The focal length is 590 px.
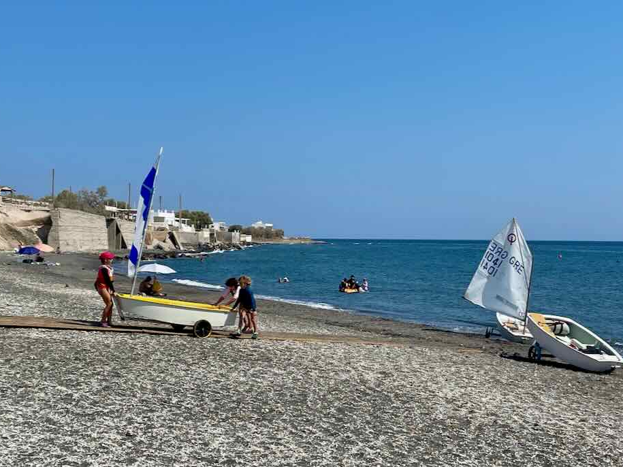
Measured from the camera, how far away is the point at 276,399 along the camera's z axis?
11.0 m

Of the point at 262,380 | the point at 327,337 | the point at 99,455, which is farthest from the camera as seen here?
the point at 327,337

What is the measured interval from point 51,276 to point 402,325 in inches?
1017

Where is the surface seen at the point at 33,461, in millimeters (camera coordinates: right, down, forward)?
(-3409, 2804, 7260)

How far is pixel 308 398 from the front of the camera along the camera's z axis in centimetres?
1131

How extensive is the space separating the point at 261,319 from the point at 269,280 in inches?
1496

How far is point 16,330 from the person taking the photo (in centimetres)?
1493

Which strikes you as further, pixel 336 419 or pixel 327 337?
pixel 327 337

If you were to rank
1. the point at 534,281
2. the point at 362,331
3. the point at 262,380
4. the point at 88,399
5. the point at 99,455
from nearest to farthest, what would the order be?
the point at 99,455
the point at 88,399
the point at 262,380
the point at 362,331
the point at 534,281

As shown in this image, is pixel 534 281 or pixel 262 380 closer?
pixel 262 380

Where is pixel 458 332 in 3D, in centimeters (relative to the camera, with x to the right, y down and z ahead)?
(700, 472, 2838)

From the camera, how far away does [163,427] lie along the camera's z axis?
9.00m

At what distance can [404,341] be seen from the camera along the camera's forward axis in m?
22.0

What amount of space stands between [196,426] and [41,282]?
29.4 meters

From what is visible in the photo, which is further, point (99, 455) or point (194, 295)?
point (194, 295)

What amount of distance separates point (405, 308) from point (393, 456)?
31.6 metres

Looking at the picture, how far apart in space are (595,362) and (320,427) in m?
11.7

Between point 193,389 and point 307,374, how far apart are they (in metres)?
2.99

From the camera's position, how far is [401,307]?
40248 millimetres

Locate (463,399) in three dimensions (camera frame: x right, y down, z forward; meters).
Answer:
(3.15, 3.45, 12.35)

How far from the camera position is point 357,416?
10547 millimetres

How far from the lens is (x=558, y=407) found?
12.8 m

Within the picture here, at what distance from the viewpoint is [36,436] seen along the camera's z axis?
8.10 meters
